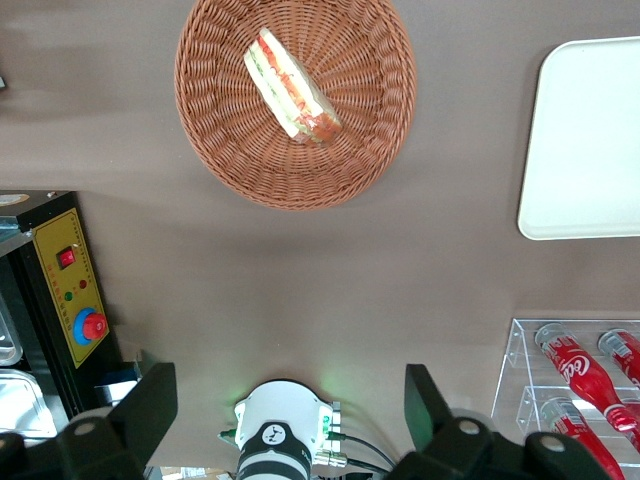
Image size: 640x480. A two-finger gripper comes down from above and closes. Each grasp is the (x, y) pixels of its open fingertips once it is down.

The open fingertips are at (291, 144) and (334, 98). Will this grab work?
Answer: Yes

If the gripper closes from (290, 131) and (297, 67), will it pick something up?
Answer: No

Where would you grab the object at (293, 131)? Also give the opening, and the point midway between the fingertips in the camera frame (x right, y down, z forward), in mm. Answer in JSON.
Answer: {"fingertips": [[271, 119], [317, 79]], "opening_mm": 69, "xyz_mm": [-32, -162, 433]}

